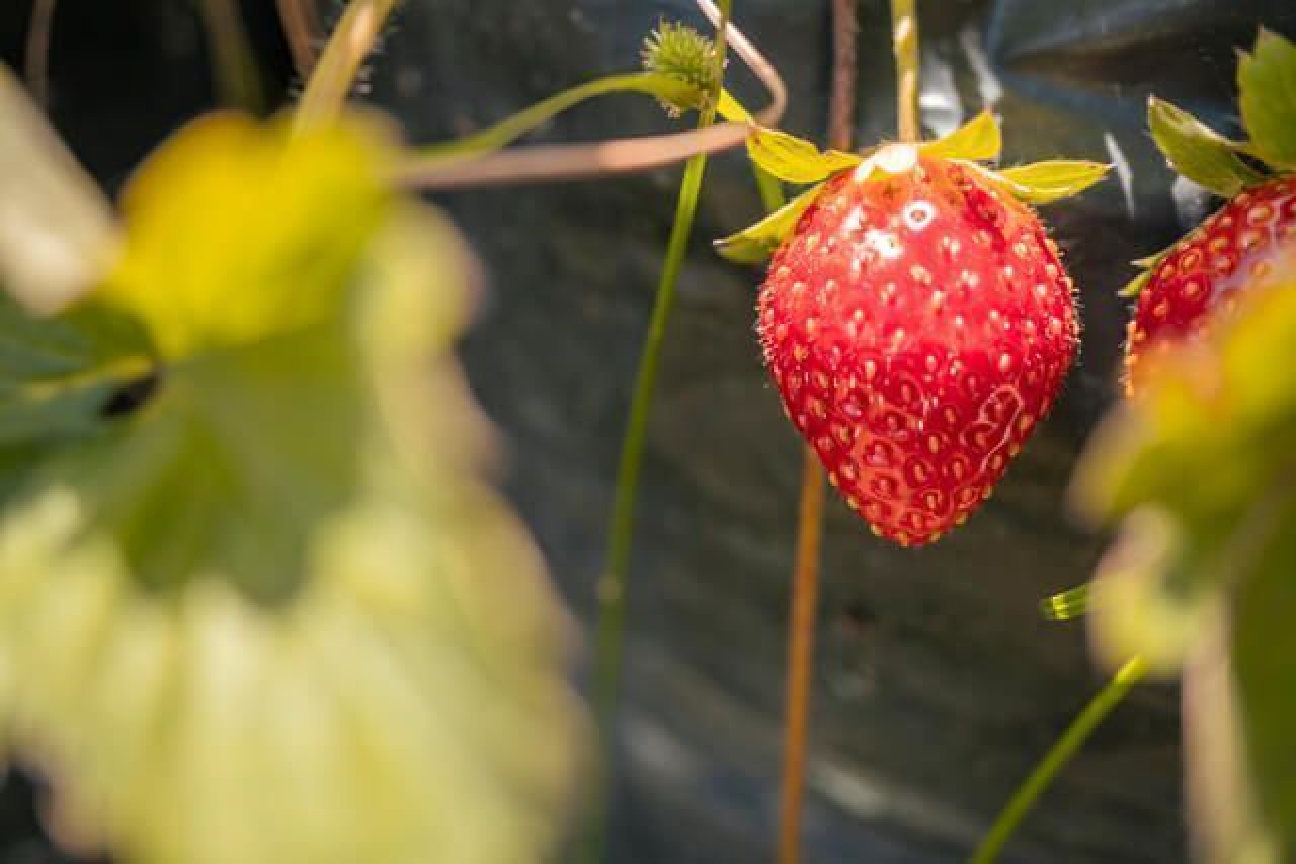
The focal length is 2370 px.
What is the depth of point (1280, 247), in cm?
22.4
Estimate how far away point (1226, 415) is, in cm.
16.4
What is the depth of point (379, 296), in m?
0.165
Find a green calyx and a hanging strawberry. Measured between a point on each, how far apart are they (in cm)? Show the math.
Green calyx: at (889, 160), depth ≈ 23.2 cm
Hanging strawberry: at (912, 316), depth ≈ 22.6 cm
Gap in the image plane ≈ 1.6 cm
Depth gap = 23.2 - 22.6 = 0.6 cm
Distance = √(gap in the image plane² + depth gap²) = √(1.6² + 0.6²) = 1.7 cm
